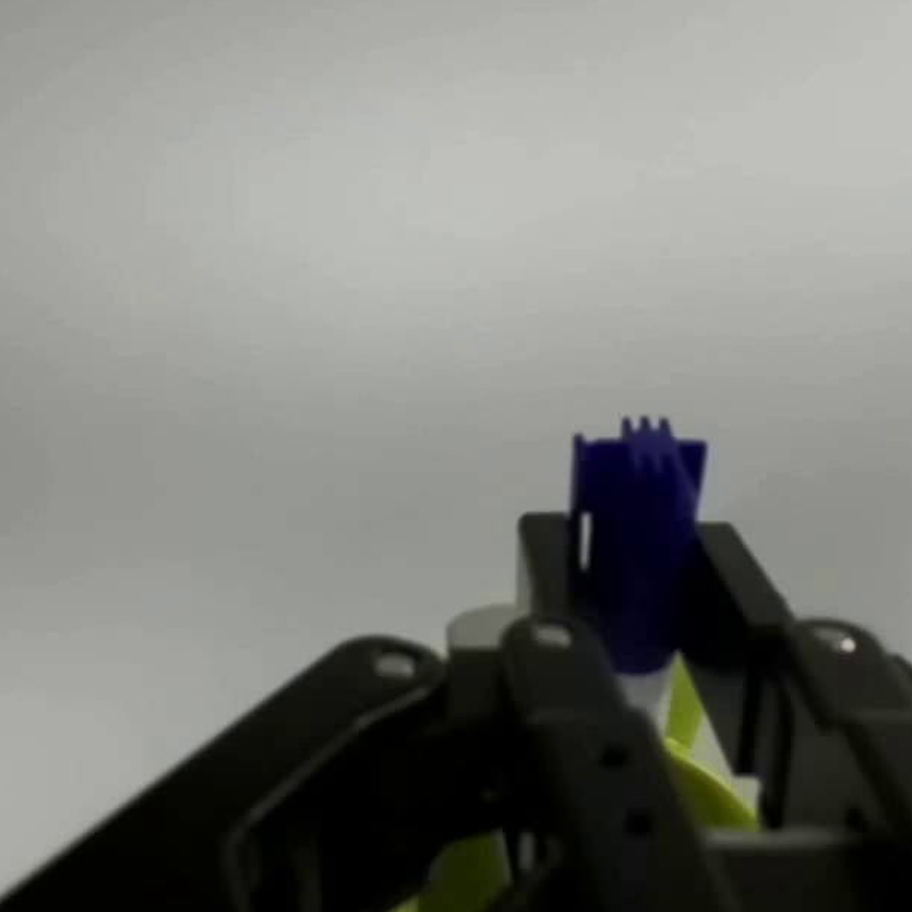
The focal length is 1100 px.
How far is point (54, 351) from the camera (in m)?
0.333
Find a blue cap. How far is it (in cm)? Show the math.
Pixel: (633, 470)
Edge pixels: (628, 673), (641, 418)
Size in pixels = sqrt((641 - 628)^2 + (673 - 418)^2) = 255 px
Actual size ≈ 3.8 cm
Depth = focal length * actual size / size in pixels = 1100 * 3.8 / 255 = 16.4 cm
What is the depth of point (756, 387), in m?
0.330
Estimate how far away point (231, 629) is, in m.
0.327
